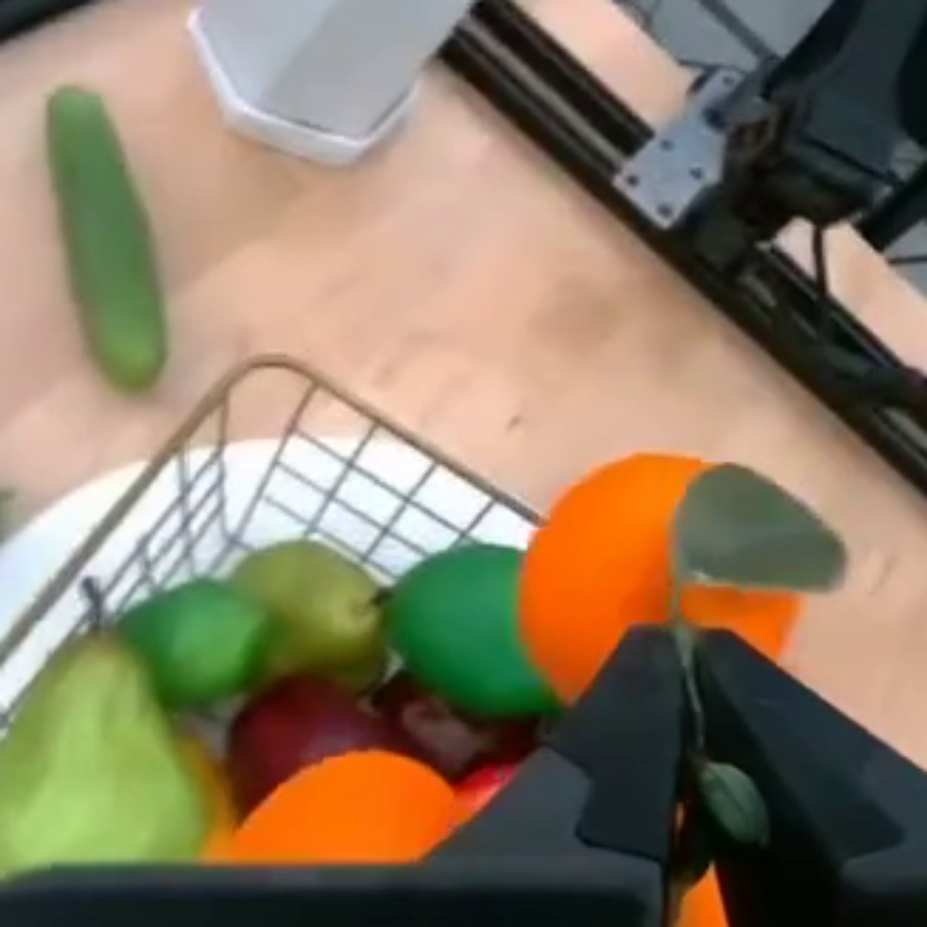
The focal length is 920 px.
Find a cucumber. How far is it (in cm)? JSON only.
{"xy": [106, 236], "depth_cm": 43.8}
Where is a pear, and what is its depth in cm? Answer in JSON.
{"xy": [296, 576], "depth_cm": 37.6}
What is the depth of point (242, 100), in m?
0.514
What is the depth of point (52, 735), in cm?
28.2
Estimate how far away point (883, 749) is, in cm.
7.1
